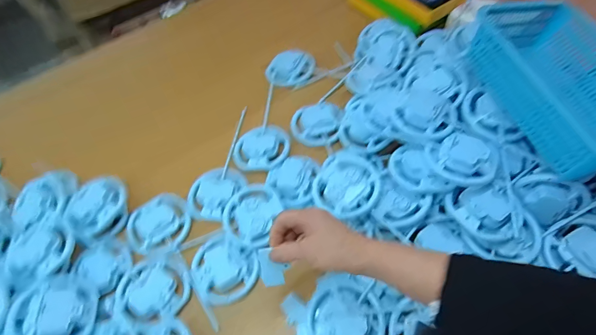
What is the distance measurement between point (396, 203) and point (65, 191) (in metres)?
0.557

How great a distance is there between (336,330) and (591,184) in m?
0.514

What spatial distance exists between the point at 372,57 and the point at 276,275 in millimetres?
510

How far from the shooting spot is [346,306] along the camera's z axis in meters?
0.492

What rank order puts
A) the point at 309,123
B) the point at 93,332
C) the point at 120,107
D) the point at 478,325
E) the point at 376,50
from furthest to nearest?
the point at 120,107 → the point at 376,50 → the point at 309,123 → the point at 93,332 → the point at 478,325

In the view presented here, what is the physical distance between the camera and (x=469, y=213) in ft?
1.647

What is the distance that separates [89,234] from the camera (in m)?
0.575

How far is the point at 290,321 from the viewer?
516mm

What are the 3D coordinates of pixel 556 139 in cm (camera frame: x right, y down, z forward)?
(34.3, -3.7, 47.4)

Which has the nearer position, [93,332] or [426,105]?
[93,332]

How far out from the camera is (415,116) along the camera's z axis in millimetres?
553

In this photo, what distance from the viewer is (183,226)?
0.603 metres

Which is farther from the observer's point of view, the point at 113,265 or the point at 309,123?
the point at 309,123

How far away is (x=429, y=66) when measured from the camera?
2.085 feet

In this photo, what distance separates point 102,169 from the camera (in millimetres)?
760

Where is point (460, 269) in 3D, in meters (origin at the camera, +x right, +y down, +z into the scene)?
(0.162, 0.102, 0.357)

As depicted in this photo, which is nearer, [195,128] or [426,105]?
[426,105]

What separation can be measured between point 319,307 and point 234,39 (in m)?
0.709

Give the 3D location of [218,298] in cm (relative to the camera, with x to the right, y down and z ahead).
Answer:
(-11.9, 19.5, 53.2)

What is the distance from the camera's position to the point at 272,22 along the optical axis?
0.995 meters

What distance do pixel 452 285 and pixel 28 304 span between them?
0.542 metres

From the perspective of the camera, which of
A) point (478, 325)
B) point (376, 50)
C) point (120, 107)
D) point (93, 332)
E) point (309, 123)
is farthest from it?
point (120, 107)

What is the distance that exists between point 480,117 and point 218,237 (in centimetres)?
45.7
